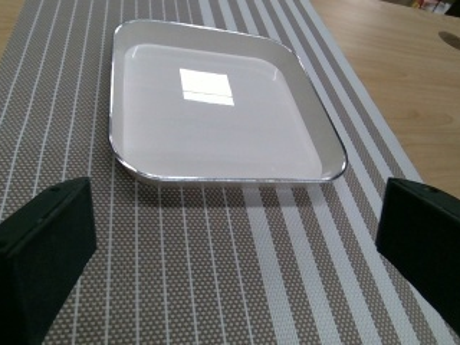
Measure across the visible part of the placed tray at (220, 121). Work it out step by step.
Actual size ≈ 15.0 cm
Opposite edges: (111, 102), (321, 102)
Size in pixels = 321 - 111 = 210 px
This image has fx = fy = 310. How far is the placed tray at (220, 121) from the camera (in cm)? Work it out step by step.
Distance from the camera = focal length * actual size / size in pixels = 310 * 15.0 / 210 = 22.1 cm
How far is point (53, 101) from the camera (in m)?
0.19
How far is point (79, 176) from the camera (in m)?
0.17
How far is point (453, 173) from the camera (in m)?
0.25
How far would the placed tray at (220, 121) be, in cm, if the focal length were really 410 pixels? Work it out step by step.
Distance from the camera = focal length * actual size / size in pixels = 410 * 15.0 / 210 = 29.3 cm
